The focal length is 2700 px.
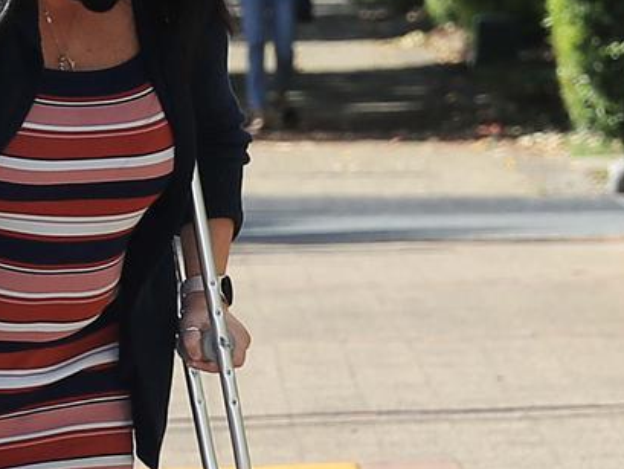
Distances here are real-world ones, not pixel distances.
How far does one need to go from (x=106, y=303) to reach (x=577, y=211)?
9.90 m

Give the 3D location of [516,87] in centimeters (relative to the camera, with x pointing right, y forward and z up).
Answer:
(150, 1987, 107)

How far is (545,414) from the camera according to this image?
831 centimetres

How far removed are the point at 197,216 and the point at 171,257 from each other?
9 centimetres

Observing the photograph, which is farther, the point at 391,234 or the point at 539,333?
the point at 391,234

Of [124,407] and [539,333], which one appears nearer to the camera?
[124,407]

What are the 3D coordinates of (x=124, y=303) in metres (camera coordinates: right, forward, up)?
(-0.27, 3.83, -0.10)

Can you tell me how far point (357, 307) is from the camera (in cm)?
1043

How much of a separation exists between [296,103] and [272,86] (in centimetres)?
38

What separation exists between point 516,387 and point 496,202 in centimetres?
528

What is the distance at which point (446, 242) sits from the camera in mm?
12412

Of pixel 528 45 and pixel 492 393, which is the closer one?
pixel 492 393

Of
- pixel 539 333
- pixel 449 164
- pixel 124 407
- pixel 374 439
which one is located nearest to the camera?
pixel 124 407

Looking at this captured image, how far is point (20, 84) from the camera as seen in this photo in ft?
11.7

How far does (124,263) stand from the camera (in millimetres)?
3851

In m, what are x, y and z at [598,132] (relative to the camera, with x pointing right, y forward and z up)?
(1.71, 16.21, 0.61)

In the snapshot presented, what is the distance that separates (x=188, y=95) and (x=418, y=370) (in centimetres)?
537

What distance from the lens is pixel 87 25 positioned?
12.1ft

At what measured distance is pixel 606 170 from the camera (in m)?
15.2

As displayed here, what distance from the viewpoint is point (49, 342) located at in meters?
3.70

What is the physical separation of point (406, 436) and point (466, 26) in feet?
52.9

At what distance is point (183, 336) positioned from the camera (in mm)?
3913

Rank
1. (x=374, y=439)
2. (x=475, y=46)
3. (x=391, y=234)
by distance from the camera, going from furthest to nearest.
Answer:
(x=475, y=46) → (x=391, y=234) → (x=374, y=439)
